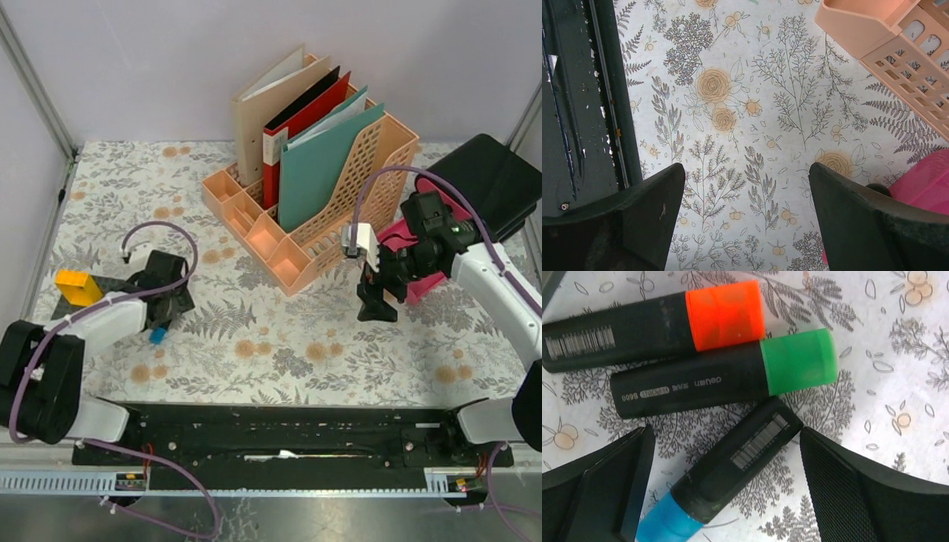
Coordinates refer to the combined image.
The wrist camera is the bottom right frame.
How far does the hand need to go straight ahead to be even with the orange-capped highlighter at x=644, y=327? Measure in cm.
2.2 centimeters from the fingertips.
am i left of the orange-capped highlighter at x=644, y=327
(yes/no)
no
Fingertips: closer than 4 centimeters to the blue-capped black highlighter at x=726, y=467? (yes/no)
yes
